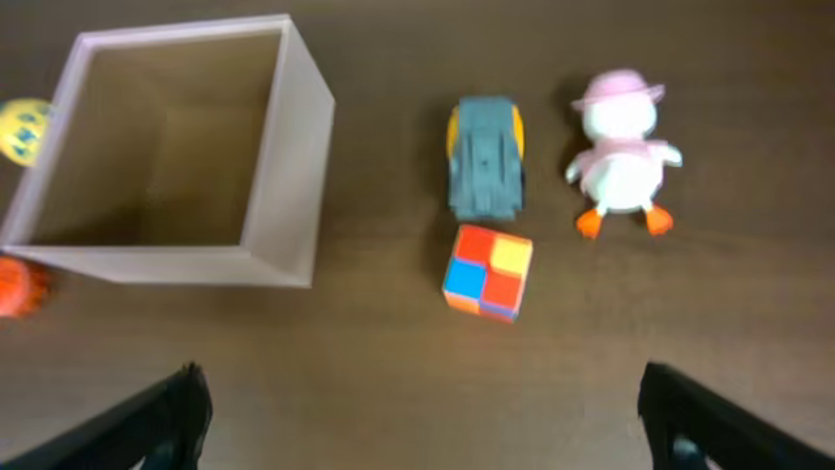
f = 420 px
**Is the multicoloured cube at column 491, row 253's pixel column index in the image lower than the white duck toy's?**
yes

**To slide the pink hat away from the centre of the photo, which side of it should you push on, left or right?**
left

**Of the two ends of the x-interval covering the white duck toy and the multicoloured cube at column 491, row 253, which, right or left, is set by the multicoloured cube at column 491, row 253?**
left

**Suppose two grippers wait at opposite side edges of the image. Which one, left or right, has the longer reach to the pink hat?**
left

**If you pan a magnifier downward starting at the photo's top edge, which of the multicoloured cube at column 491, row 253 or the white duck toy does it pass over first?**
the white duck toy

